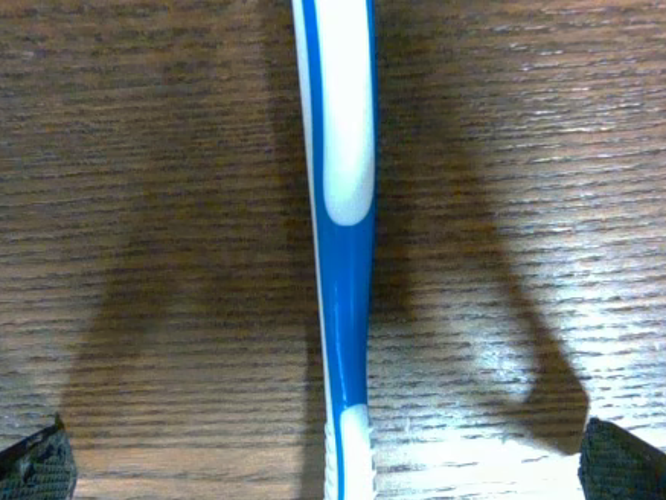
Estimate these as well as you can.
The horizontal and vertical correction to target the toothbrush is 0.3 cm right and 7.4 cm up.
